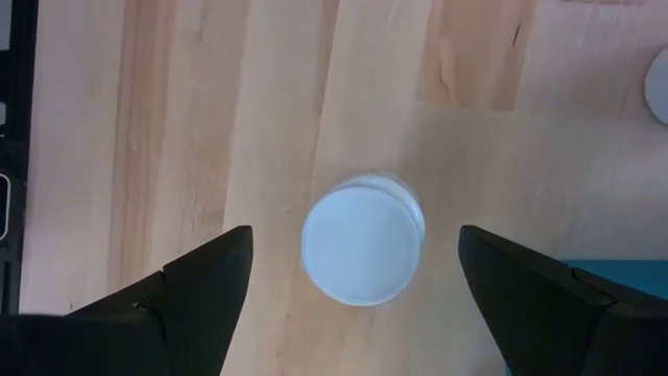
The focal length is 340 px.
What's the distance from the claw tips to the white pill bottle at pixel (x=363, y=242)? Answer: About 0.011 m straight-line.
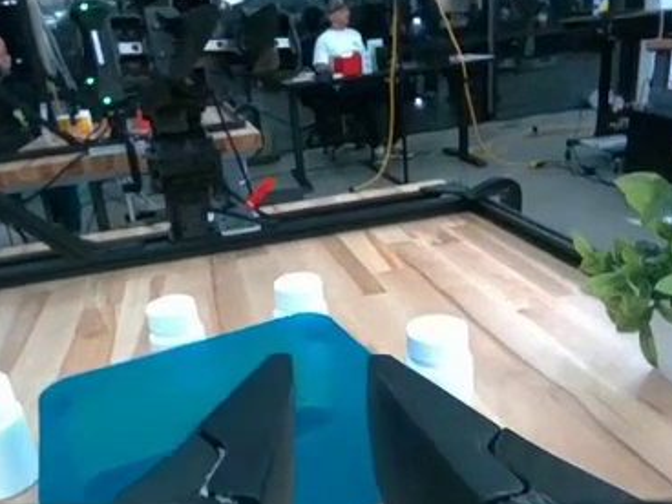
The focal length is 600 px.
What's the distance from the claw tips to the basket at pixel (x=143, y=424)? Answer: About 0.298 m straight-line.
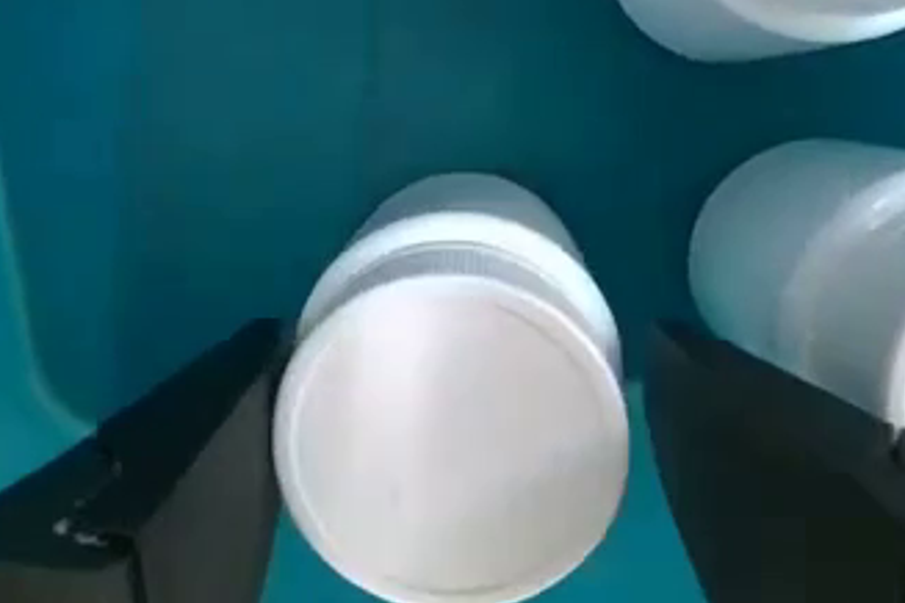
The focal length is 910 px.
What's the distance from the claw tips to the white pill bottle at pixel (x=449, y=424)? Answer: About 0.022 m straight-line.
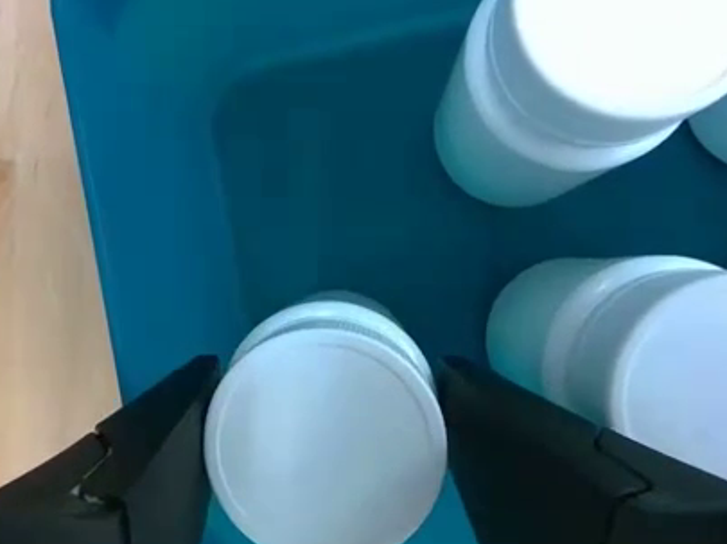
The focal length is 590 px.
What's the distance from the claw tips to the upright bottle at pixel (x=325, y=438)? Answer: About 0.027 m straight-line.
